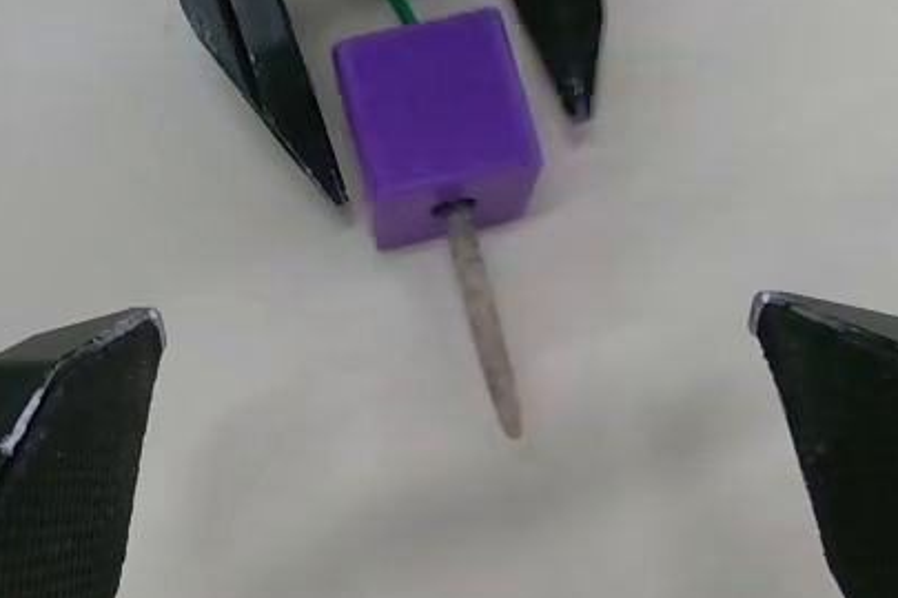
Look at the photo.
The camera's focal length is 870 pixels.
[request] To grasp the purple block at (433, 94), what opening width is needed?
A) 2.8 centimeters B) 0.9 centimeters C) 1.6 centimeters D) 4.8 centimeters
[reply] A
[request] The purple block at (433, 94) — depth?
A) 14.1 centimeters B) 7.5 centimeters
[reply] A
